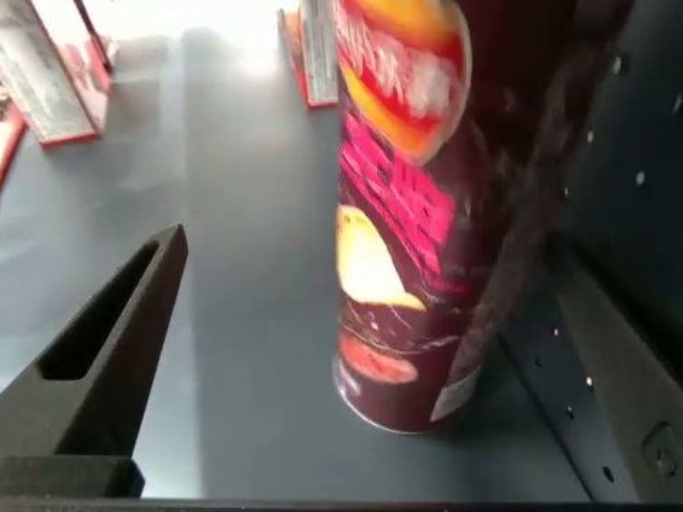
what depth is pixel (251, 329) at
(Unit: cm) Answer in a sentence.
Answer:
In camera coordinates, pixel (251, 329) has a depth of 25.4 centimeters.
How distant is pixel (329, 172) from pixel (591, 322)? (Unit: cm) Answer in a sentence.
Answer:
From pixel (591, 322) to pixel (329, 172) it is 24.8 centimeters.
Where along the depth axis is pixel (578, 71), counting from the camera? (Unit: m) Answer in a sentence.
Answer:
From where the picture was taken, pixel (578, 71) is about 0.082 meters away.
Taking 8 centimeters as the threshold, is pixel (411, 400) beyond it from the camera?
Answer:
Yes
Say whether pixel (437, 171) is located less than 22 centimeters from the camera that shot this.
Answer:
Yes
